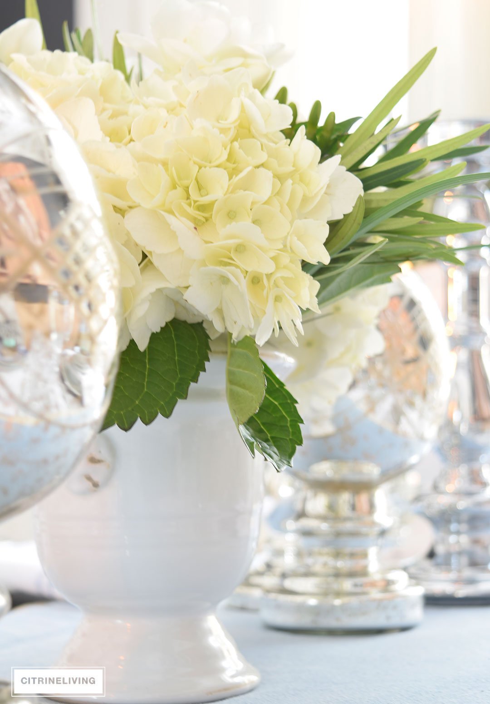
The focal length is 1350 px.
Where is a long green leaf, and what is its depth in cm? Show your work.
Location: (385, 106)
Edge pixels: (341, 154), (434, 48)
Size in the image = √((434 − 341)² + (154 − 48)²) = 141 px
Actual size ≈ 7.3 cm
Distance = focal length × actual size / size in the image = 1350 × 7.3 / 141 = 69.9 cm
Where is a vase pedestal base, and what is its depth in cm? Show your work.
Location: (345, 605)
Edge pixels: (260, 609), (422, 600)
Size in the image = √((422 − 260)² + (609 − 600)²) = 162 px
Actual size ≈ 10.2 cm
Distance = focal length × actual size / size in the image = 1350 × 10.2 / 162 = 85.0 cm
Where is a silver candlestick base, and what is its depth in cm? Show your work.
Location: (338, 558)
Edge pixels: (338, 461), (339, 630)
Size in the image = √((339 − 338)² + (630 − 461)²) = 169 px
Actual size ≈ 11.1 cm
Distance = focal length × actual size / size in the image = 1350 × 11.1 / 169 = 88.7 cm
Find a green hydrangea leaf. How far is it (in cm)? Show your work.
Location: (274, 425)
Edge pixels: (265, 362), (274, 467)
Size in the image = √((274 − 265)² + (467 − 362)²) = 105 px
Actual size ≈ 5.0 cm
Distance = focal length × actual size / size in the image = 1350 × 5.0 / 105 = 64.3 cm
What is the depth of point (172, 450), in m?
0.680
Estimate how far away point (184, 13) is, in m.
0.683
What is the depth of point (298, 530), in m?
0.911
